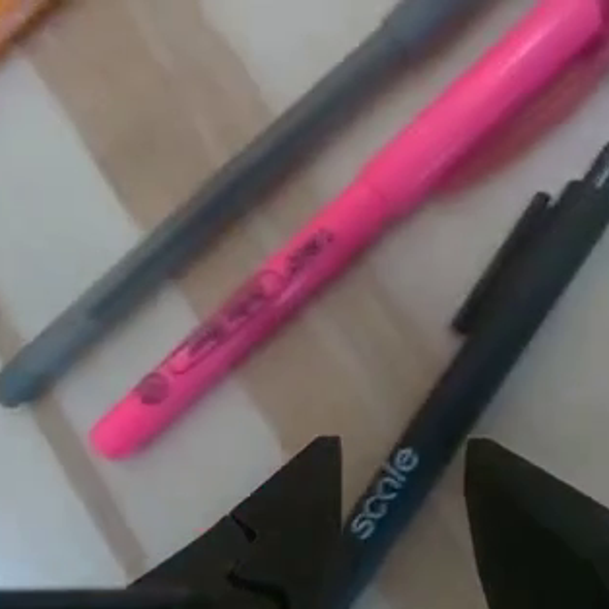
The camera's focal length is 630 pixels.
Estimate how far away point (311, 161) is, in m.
0.13
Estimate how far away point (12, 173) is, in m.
0.14
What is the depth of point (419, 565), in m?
0.12
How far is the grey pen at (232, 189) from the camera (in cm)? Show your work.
Real span ≈ 1.0 cm
Edge pixels: (217, 171), (249, 208)
Span in the image = √((249 − 217)² + (208 − 171)²) = 49 px
Depth = focal length × real span / span in the image = 630 × 1.0 / 49 = 12.9 cm
